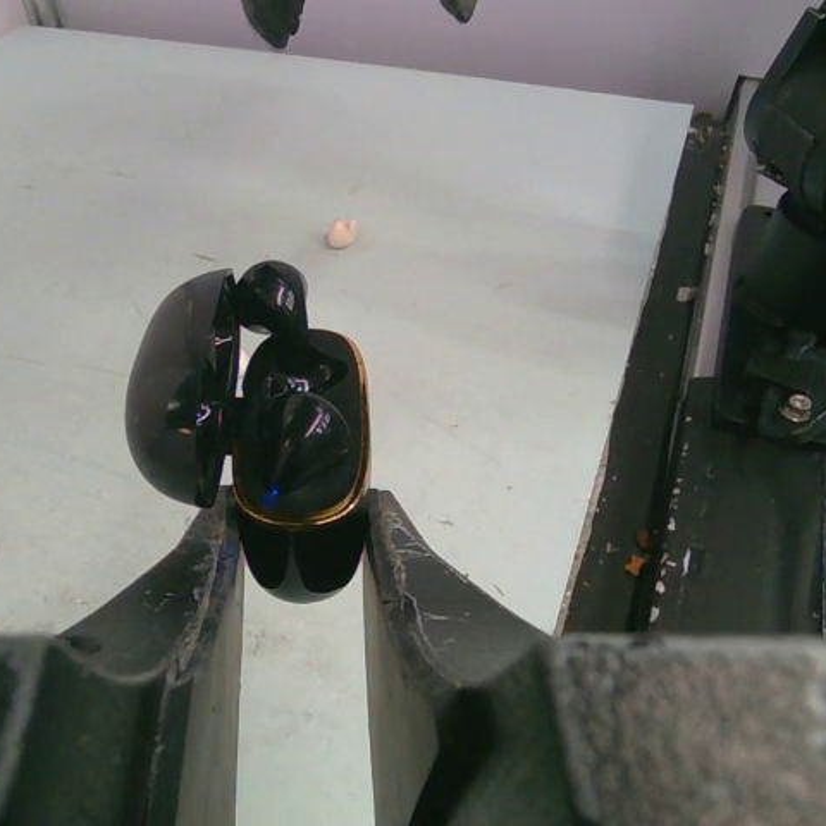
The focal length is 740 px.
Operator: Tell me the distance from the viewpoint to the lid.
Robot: 11.5 cm
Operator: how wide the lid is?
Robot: 1.7 cm
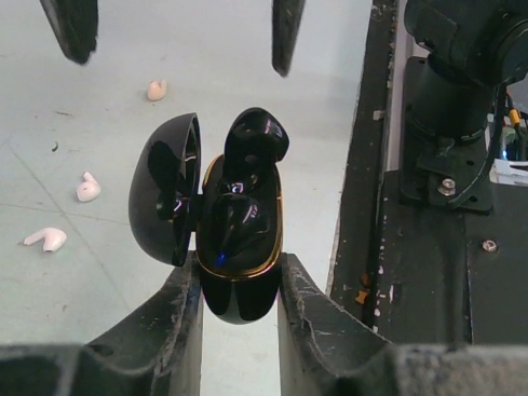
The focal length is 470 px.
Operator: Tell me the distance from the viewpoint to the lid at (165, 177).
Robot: 11.6 cm
